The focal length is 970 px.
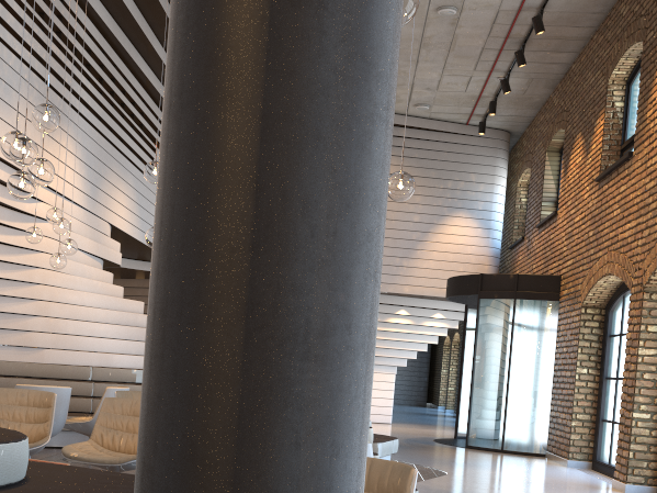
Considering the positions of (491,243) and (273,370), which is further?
(491,243)

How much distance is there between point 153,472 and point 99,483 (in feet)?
8.26

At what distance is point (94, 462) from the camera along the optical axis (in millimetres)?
6308

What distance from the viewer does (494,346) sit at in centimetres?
1538

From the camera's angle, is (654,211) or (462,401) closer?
(654,211)

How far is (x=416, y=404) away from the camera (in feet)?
118

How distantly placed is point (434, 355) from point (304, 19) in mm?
36352

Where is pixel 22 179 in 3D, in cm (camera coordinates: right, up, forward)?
(-177, 39, 558)

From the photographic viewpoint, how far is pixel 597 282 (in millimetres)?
12961

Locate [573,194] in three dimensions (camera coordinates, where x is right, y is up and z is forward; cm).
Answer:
(359, 72, 1501)

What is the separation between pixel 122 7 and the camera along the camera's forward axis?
12.5 metres

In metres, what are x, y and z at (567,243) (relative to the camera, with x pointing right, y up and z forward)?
(3.55, 0.01, 15.02)

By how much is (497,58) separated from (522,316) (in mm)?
4059

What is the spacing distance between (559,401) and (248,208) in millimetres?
13550

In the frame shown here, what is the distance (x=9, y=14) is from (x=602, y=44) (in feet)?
27.3

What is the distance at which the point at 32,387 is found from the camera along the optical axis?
8.03m

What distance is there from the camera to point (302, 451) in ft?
4.59

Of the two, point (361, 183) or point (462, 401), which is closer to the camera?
point (361, 183)

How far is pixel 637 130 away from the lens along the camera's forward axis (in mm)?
11818

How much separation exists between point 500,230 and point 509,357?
5.50 meters

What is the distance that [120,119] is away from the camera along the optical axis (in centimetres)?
1376

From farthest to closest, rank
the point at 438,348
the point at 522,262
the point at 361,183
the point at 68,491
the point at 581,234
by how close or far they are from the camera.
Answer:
the point at 438,348
the point at 522,262
the point at 581,234
the point at 68,491
the point at 361,183

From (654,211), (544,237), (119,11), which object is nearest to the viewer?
(654,211)
